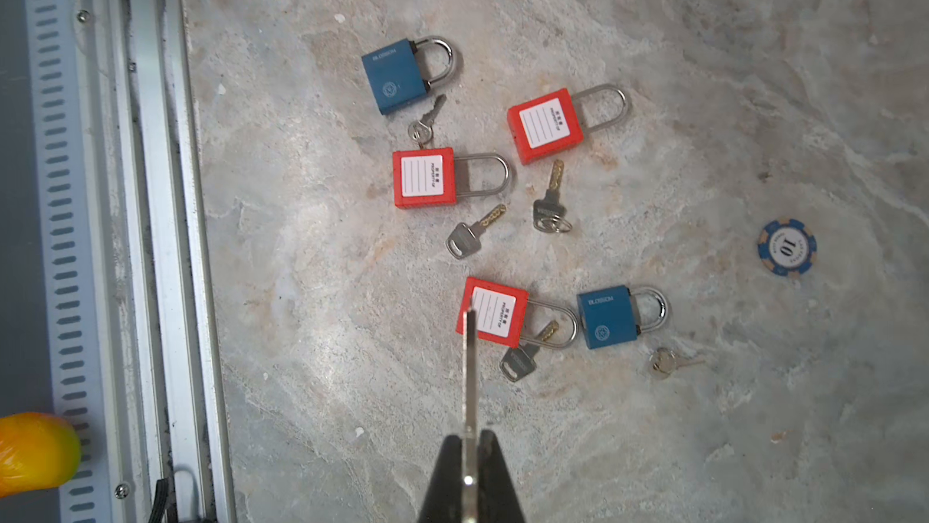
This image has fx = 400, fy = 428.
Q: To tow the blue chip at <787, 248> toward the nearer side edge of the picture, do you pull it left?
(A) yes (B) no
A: B
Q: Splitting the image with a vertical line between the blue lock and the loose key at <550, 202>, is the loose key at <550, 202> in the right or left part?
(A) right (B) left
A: A
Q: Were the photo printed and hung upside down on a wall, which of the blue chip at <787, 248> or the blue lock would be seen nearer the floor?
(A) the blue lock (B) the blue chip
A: A
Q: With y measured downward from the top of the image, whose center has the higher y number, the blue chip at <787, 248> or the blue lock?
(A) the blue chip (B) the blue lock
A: A
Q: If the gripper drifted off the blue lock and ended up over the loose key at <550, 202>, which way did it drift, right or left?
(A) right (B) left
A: A
